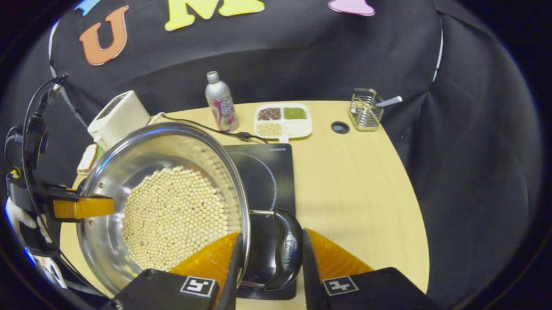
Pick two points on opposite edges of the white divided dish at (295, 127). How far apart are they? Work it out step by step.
Physical span ≈ 16.5 cm
Edges: (254, 122), (311, 122)
Span in pixels = 311 - 254 = 57 px
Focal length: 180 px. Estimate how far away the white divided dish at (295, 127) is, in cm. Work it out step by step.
Depth = focal length · physical span / span in pixels = 180 · 16.5 / 57 = 52.1 cm
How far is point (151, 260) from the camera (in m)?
0.170
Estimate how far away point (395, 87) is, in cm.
58.0
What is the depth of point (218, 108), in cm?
45.2
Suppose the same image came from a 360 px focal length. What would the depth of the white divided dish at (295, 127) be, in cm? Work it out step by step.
Depth = focal length · physical span / span in pixels = 360 · 16.5 / 57 = 104.2 cm
